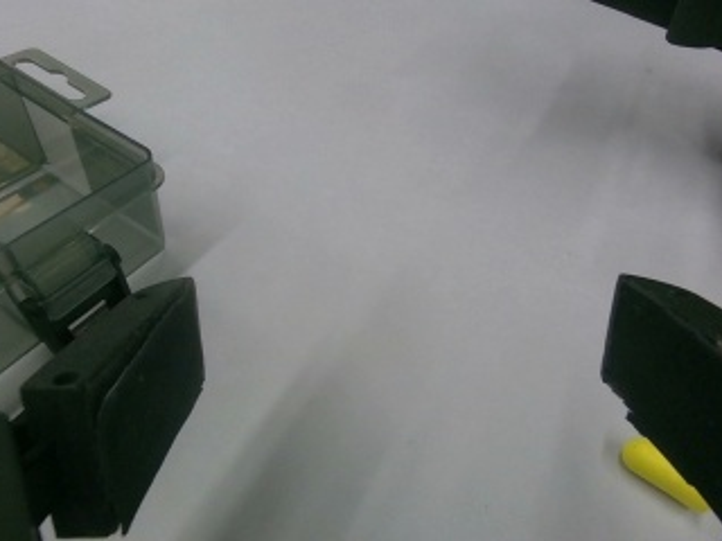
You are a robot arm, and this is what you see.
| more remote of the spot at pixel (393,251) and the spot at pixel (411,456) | The spot at pixel (393,251) |
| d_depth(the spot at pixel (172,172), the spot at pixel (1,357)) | 6.8 centimetres |
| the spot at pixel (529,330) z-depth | 18.0 centimetres |
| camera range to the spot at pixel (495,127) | 26.0 centimetres |
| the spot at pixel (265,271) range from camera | 17.6 centimetres |
